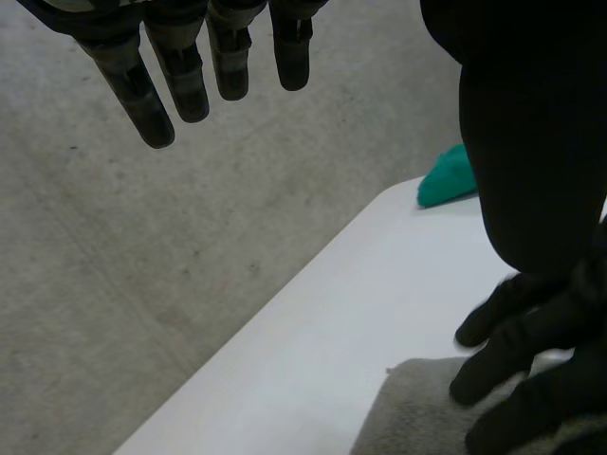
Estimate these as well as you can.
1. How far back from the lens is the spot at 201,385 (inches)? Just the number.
23.5
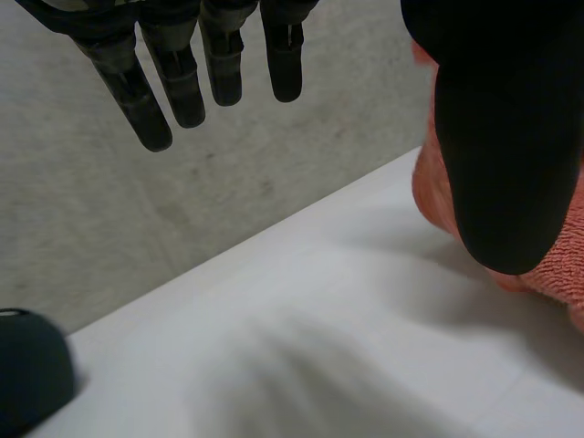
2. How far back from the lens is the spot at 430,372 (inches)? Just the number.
7.6
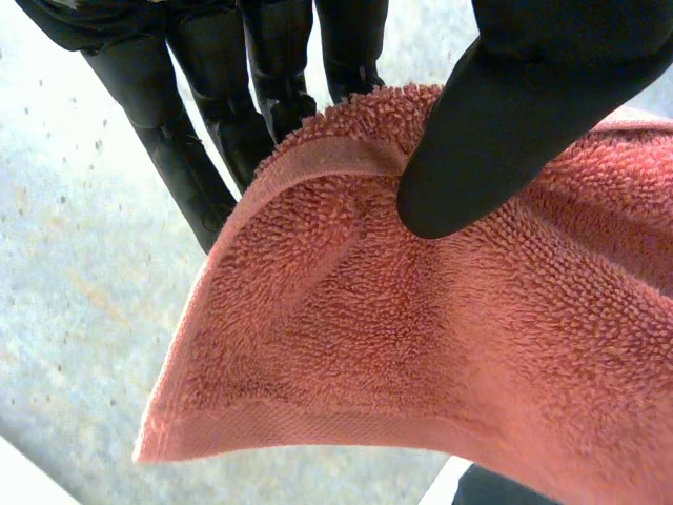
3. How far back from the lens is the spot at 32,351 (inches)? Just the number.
23.7
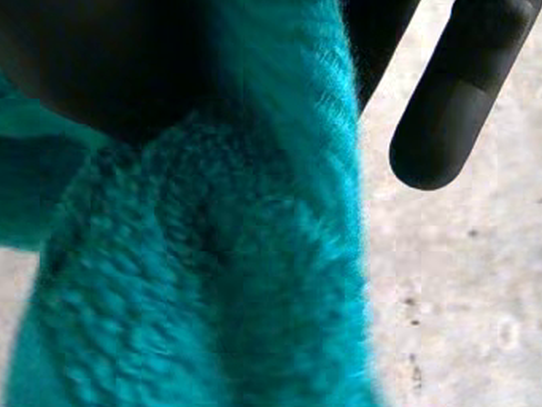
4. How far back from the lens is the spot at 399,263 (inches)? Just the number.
28.0
